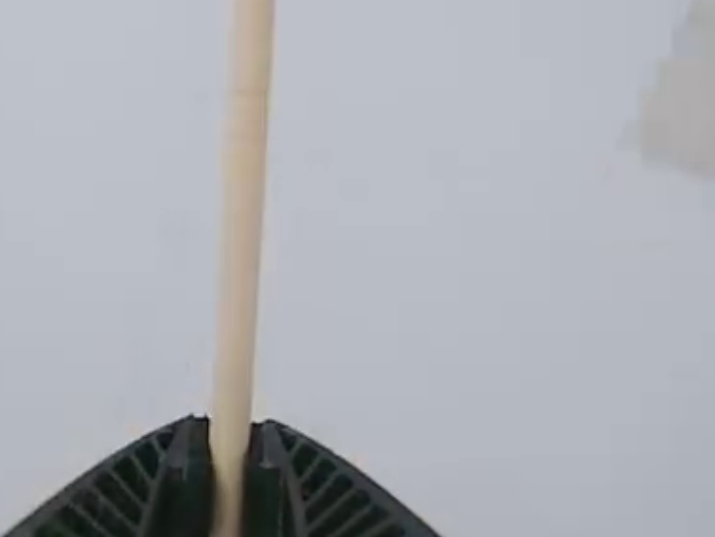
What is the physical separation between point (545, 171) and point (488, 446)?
0.322 ft

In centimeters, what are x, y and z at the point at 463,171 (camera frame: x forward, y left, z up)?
(28.9, -3.5, 3.2)

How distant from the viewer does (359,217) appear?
0.973ft

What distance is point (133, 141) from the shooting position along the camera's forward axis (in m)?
0.30

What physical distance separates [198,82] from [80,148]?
5.1 centimetres

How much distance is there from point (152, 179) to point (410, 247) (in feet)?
0.31

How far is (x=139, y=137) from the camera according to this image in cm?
30.0

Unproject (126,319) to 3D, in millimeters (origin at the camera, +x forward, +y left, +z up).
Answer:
(318, 87, -19)

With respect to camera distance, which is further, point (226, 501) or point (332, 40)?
point (332, 40)

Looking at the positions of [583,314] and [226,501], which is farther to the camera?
[583,314]

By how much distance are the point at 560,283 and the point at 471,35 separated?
86 millimetres

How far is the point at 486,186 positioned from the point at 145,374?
0.14 m

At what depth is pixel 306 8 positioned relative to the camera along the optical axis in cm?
28.3

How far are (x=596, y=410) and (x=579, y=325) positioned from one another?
30 millimetres

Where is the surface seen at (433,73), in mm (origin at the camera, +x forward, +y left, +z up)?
(282, -24, 63)

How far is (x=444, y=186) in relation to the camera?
291 mm

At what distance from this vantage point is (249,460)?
12.5cm

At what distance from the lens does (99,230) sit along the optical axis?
12.25 inches

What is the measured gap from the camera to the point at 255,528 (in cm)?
11.5

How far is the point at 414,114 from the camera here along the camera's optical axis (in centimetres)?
28.6
